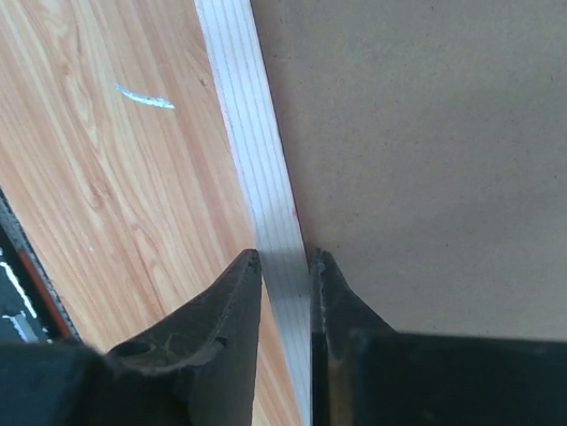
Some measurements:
**Depth to the board seen at (512, 114), please.**
The board seen at (512, 114) is at a depth of 20.9 cm.

**What depth does the camera see the point at (527, 59) at?**
The photo places the point at (527, 59) at a depth of 19.8 cm.

**Looking at this photo, what's the depth of the point at (333, 76)?**
Relative to the camera, the point at (333, 76) sits at a depth of 21.8 cm.

**Need depth of the point at (165, 216) from the camera.**
Seen from the camera, the point at (165, 216) lies at a depth of 26.5 cm.

**The point at (78, 336) — depth?**
In this image, the depth of the point at (78, 336) is roughly 31.2 cm.

**Less than 10 cm from the camera: is that where the point at (405, 180) is? Return a boolean.**
False

